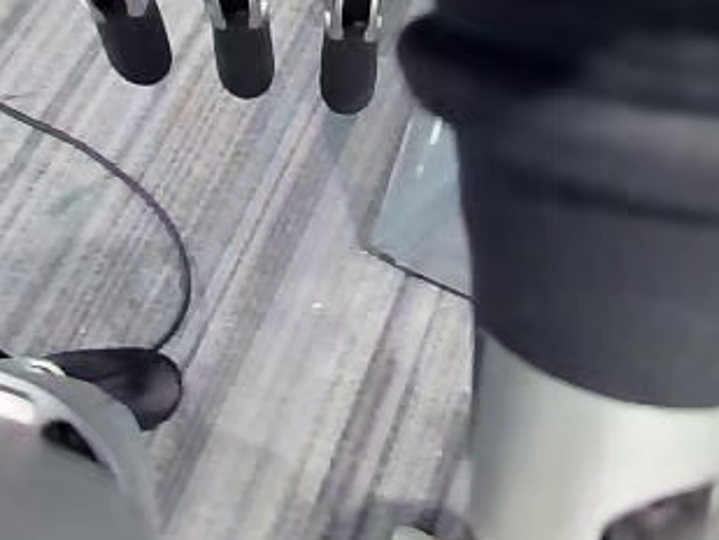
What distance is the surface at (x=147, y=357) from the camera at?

Estimated at 21.4 in.

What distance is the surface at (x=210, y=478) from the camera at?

Estimated at 21.9 in.

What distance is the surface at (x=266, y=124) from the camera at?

Estimated at 24.7 in.

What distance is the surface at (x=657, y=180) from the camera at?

Estimated at 2.0 in.

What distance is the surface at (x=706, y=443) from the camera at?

Estimated at 2.8 in.

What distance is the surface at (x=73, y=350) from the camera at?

Estimated at 22.0 in.

